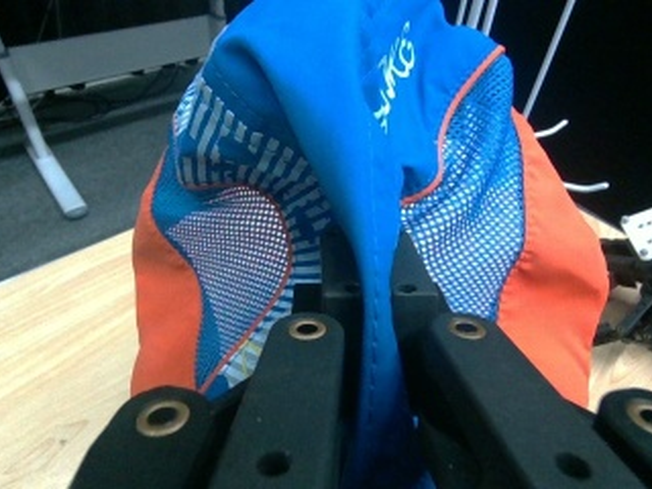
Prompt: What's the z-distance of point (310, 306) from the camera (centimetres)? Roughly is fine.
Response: The camera is 9 cm from point (310, 306).

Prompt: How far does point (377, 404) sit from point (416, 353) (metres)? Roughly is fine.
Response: roughly 0.01 m

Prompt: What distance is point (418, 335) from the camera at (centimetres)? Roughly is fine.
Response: About 8 cm from the camera.

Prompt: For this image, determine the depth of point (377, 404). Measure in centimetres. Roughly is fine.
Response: Point (377, 404) sits about 8 cm away.

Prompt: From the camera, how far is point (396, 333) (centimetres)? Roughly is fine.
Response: About 8 cm.

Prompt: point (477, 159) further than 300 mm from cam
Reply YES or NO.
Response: NO

